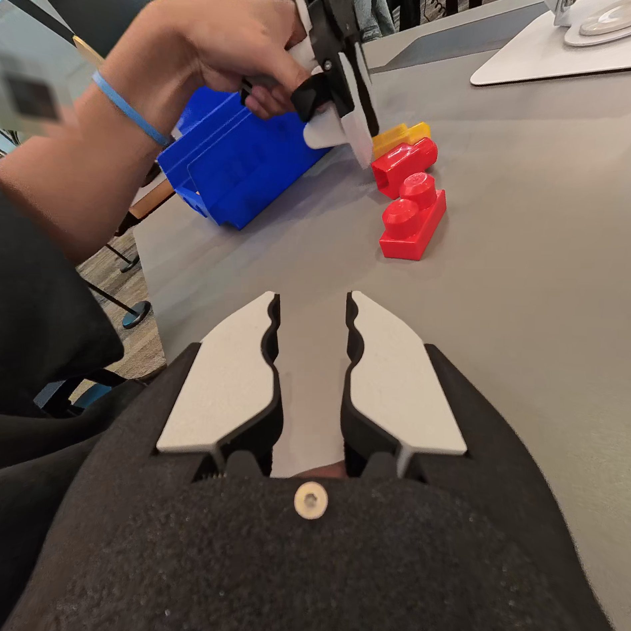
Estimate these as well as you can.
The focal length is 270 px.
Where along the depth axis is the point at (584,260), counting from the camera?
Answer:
16.1 cm
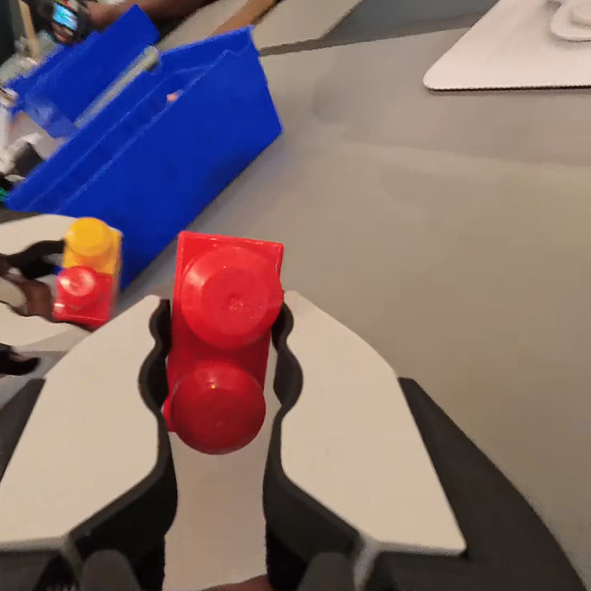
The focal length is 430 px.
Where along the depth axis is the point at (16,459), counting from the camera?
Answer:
6.4 cm
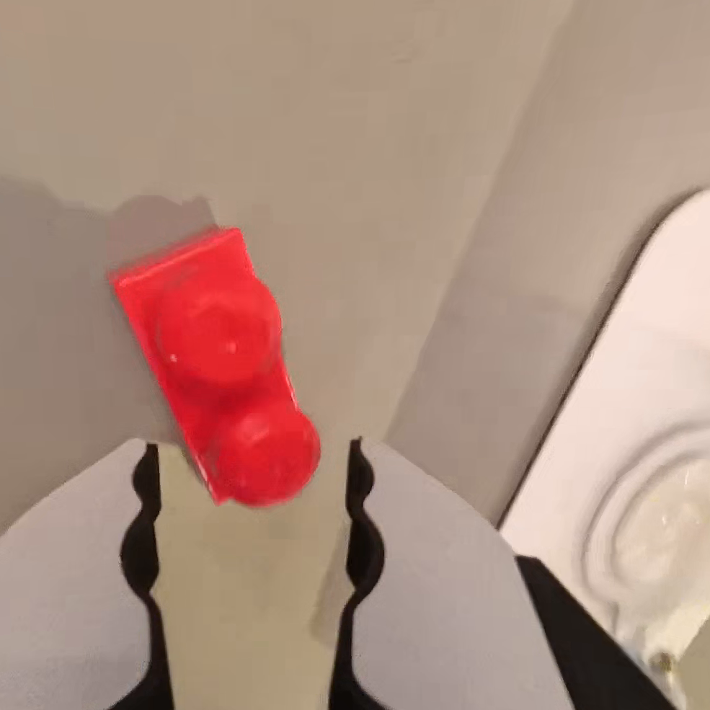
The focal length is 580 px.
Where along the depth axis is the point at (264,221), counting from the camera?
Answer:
16.0 cm
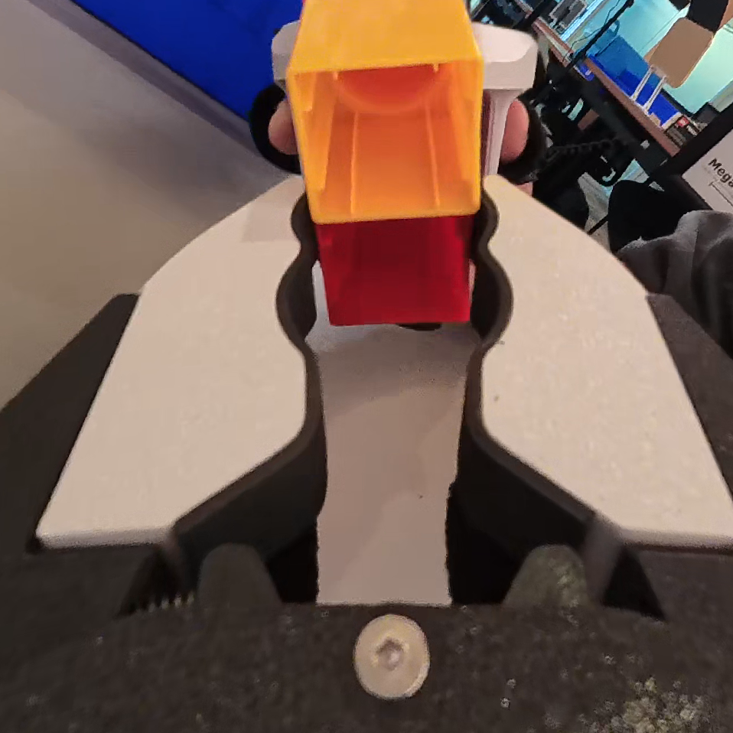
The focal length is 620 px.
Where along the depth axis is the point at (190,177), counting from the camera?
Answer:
30.0 cm
